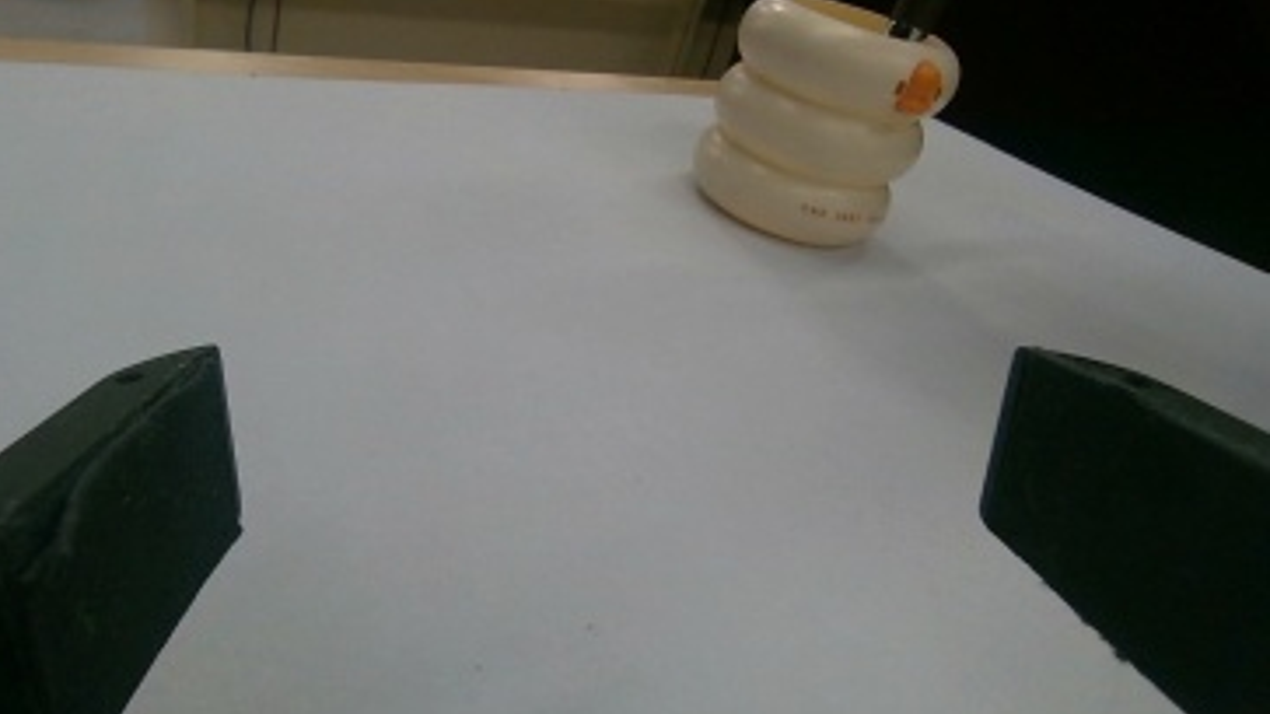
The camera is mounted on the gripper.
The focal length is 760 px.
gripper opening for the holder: 10 centimeters
